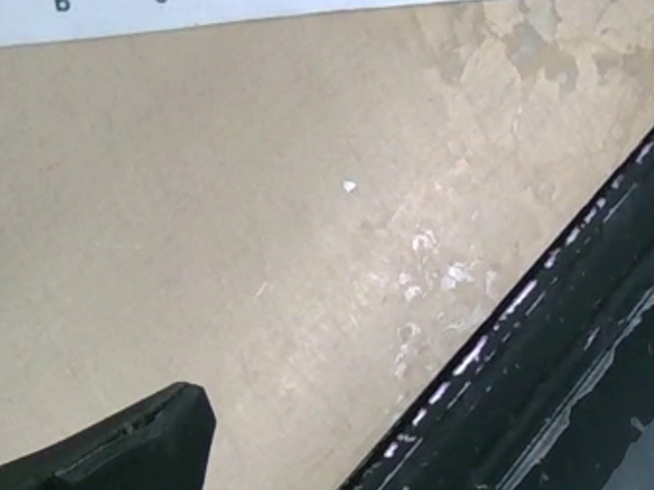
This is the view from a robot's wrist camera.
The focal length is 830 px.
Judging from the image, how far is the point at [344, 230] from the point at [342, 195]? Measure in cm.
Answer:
Close to 1.6 cm.
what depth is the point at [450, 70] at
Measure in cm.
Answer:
The point at [450, 70] sits about 40.8 cm away.
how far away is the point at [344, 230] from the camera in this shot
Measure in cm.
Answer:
Depth: 38.9 cm.
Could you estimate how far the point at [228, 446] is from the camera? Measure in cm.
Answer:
Around 37.1 cm.
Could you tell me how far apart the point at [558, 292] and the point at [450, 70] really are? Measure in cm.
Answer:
roughly 12.8 cm
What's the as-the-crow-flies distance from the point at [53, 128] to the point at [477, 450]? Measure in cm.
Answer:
About 23.9 cm.
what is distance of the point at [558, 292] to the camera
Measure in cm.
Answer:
Depth: 42.5 cm.
